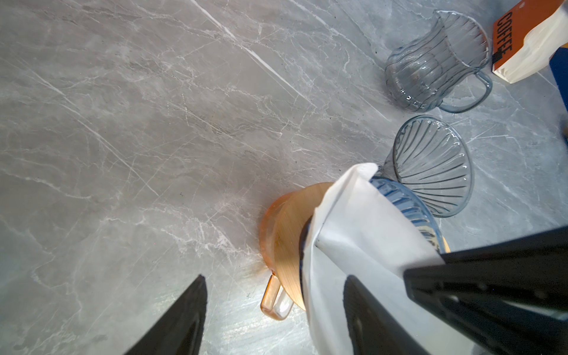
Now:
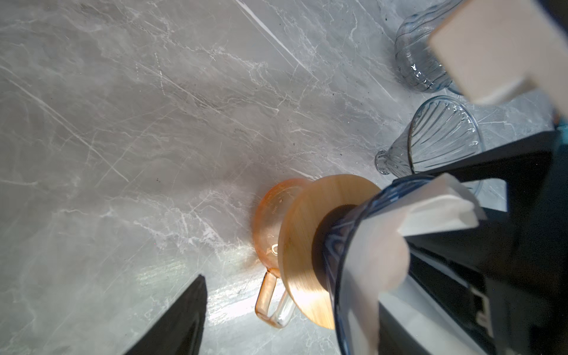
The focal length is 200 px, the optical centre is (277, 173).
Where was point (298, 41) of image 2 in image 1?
[298, 76]
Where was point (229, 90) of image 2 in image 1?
[240, 119]
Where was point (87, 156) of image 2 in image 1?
[128, 175]
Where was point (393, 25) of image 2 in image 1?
[382, 57]
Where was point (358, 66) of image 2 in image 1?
[352, 93]
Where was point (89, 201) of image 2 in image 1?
[127, 212]
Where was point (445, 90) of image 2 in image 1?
[436, 109]
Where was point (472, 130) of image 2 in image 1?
[458, 144]
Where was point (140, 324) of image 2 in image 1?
hidden
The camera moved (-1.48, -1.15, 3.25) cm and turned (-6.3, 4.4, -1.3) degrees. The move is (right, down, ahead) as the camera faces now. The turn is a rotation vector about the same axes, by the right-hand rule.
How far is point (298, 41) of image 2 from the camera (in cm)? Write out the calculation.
In image 1: (298, 76)
Lens distortion: small, but non-square pixels can throw off triangulation
Estimated depth ≈ 25.3 cm
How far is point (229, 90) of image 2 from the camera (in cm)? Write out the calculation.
In image 1: (240, 119)
Lens distortion: small
Without the rotation = (240, 119) rotated by (6.3, -4.4, 1.3) degrees = (224, 92)
Disparity in x = 224 − 229 = -5 px, too small to triangulate
Estimated depth ≈ 22.3 cm
